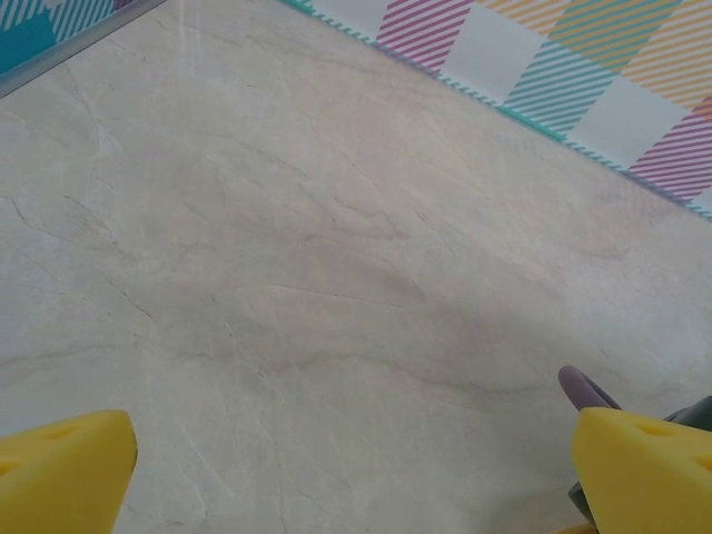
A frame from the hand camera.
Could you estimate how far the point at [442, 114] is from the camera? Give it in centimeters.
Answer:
47 centimeters.
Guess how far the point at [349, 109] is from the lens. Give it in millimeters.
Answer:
435 millimeters.
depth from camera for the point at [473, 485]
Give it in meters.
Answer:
0.27 meters.
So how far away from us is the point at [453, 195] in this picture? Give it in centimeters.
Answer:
41 centimeters.
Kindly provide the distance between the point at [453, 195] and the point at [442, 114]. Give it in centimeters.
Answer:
12 centimeters.
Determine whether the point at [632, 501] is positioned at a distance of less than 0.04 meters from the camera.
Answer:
Nope.
